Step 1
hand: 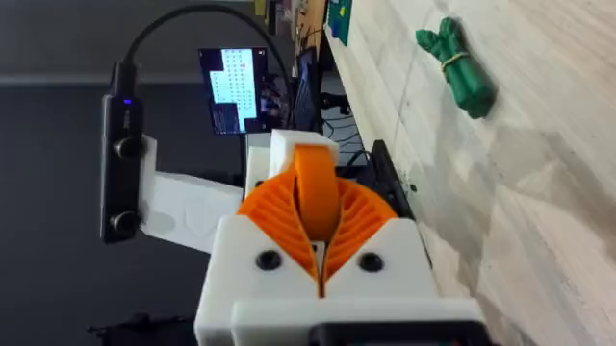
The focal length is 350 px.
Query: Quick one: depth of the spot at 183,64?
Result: roughly 247.6 cm
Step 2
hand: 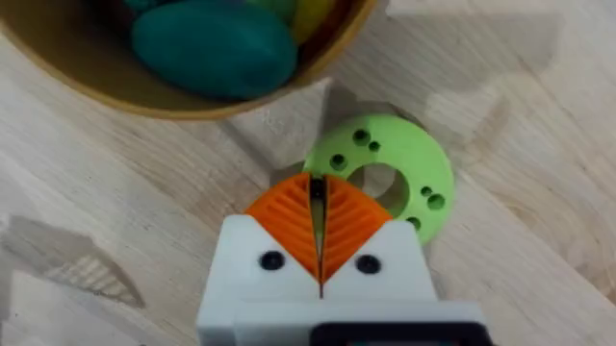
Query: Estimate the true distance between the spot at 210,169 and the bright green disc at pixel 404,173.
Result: roughly 11.9 cm
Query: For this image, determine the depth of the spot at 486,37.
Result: roughly 19.4 cm
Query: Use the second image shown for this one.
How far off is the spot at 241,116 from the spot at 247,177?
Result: roughly 3.8 cm
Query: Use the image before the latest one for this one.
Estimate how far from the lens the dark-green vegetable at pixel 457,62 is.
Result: roughly 28.5 cm
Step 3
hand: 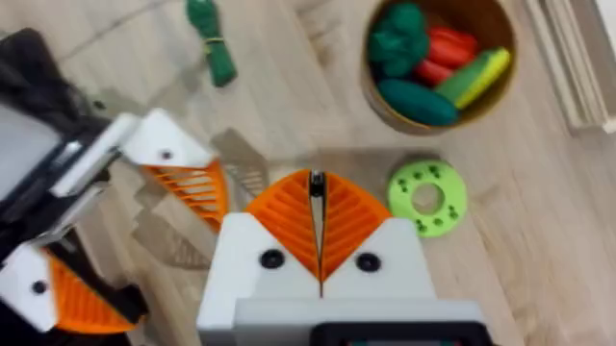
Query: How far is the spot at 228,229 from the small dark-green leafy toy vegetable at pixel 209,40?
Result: roughly 29.9 cm
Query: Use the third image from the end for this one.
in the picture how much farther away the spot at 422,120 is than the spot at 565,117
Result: roughly 17.4 cm
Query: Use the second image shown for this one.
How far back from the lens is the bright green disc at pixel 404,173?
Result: roughly 19.7 cm
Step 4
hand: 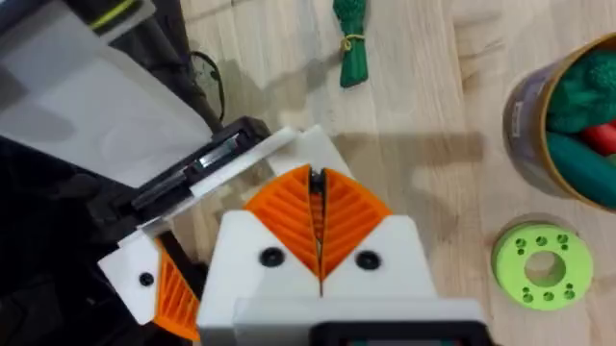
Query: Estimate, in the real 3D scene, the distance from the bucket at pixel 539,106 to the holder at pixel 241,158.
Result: roughly 23.1 cm
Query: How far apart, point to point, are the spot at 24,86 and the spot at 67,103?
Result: roughly 1.5 cm
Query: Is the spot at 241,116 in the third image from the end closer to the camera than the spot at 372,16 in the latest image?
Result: yes
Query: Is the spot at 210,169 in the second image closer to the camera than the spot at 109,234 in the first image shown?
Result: yes
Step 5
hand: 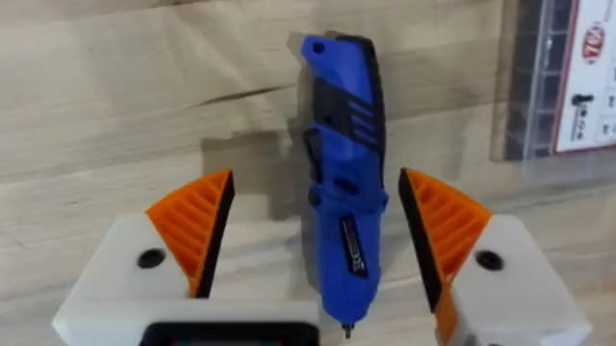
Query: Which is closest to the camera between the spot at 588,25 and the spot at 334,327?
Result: the spot at 588,25
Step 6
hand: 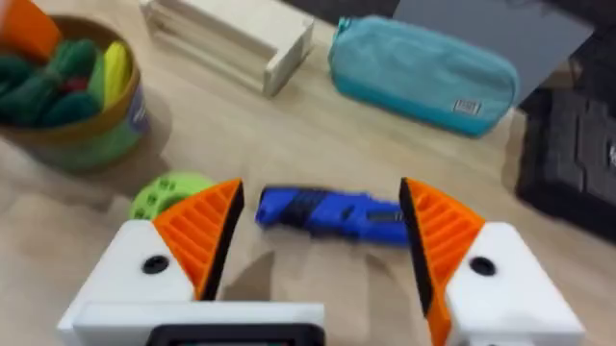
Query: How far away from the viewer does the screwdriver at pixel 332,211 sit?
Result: roughly 34.4 cm
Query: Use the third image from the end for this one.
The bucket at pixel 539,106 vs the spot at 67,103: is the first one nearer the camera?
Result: no
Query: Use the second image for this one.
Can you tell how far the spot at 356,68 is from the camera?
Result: roughly 20.1 cm
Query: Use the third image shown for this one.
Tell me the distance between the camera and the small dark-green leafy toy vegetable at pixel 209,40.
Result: roughly 39.2 cm
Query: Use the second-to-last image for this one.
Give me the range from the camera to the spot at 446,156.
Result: roughly 27.2 cm
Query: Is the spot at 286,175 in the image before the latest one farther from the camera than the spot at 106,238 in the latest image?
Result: no
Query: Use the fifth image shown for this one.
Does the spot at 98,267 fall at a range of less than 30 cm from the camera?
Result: yes
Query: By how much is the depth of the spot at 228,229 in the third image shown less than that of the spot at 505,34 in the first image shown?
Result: 9.7 cm
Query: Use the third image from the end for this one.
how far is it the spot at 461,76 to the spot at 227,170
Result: roughly 27.4 cm
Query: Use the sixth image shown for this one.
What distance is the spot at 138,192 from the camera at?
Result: roughly 36.1 cm
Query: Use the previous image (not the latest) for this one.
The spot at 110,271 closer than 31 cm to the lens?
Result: yes
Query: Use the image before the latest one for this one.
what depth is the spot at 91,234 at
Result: roughly 25.6 cm
